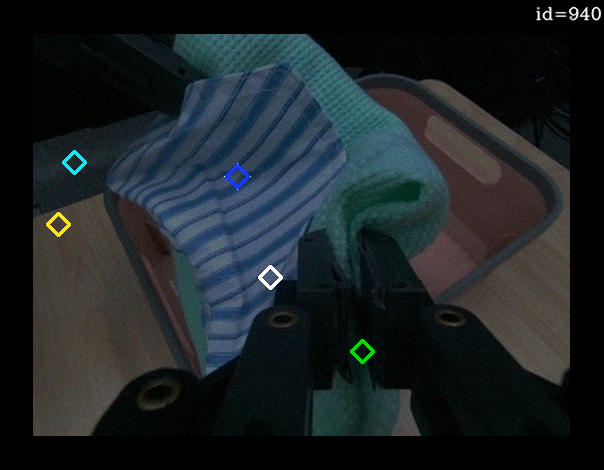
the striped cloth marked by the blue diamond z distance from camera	14.2 cm
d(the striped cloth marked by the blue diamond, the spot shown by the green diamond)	8.5 cm
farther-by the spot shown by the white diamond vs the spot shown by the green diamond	2.2 cm
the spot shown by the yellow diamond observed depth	33.6 cm
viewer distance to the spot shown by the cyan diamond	128.7 cm
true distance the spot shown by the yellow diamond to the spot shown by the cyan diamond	113.5 cm
